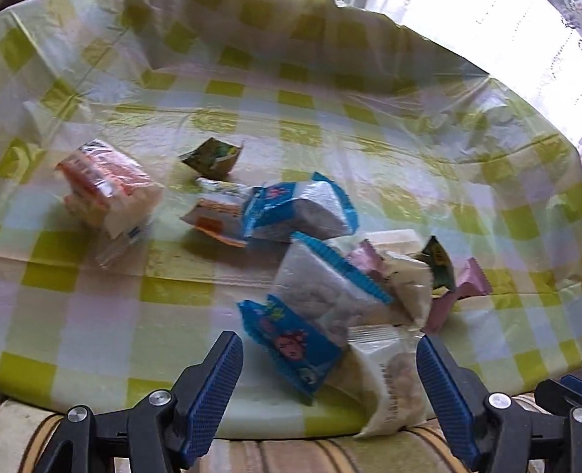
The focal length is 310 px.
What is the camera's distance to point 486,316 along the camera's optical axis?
0.867 feet

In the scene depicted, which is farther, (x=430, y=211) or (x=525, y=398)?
(x=430, y=211)

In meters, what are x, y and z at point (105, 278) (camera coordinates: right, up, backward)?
(-0.142, -0.029, -0.204)

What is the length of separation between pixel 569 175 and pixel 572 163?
0.024 metres

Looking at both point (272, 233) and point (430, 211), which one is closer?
point (272, 233)

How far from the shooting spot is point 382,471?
0.124m

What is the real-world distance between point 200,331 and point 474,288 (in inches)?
9.03

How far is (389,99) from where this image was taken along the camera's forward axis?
1.763ft

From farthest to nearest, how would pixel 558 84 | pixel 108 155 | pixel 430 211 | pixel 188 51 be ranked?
pixel 558 84 → pixel 188 51 → pixel 430 211 → pixel 108 155

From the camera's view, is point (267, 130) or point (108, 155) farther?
point (267, 130)

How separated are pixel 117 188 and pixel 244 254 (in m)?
0.113

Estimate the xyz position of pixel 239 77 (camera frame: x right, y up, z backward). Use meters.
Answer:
(-0.094, 0.268, -0.473)

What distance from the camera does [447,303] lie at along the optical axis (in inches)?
9.27

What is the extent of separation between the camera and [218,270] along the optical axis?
23.3 cm

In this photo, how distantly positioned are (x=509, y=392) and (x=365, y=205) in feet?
0.807

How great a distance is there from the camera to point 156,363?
0.579 feet

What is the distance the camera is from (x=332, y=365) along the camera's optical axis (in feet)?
0.598

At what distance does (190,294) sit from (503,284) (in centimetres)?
33.6

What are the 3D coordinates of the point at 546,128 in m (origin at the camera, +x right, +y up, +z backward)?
(0.436, 0.202, -0.382)

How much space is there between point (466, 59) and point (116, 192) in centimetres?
70.1

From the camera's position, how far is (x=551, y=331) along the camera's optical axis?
27.4 cm

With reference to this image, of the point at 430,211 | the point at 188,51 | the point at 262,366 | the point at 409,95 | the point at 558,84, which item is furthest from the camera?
the point at 558,84

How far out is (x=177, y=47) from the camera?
0.440 meters
